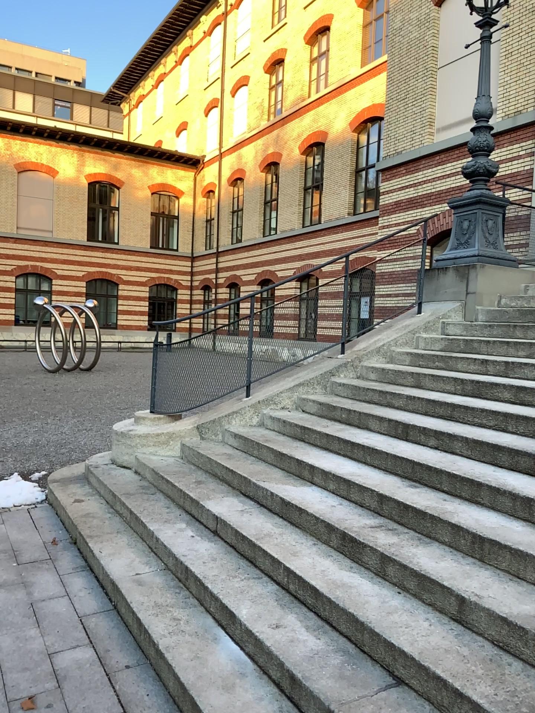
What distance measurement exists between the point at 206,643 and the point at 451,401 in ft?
8.03

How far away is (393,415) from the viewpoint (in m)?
4.34

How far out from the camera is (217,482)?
4.45 m

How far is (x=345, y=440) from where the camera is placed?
171 inches

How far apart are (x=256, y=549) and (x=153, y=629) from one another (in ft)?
2.33

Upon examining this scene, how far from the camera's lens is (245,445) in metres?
4.83

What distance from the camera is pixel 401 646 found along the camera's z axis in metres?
2.29

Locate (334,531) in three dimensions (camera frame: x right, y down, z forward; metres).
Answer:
(0.37, 1.01, 3.25)

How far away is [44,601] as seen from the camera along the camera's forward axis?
3422 mm

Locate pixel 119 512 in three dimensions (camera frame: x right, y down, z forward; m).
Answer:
(-1.10, 1.23, 4.43)

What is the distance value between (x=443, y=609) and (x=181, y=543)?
1686 mm

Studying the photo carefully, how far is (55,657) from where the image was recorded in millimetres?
2879

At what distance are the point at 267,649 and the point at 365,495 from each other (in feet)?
4.14

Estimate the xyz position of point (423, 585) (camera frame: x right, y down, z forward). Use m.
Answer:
(0.70, 1.05, 2.63)

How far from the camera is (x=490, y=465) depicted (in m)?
3.37

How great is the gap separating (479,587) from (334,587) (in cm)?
64

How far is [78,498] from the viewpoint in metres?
4.97
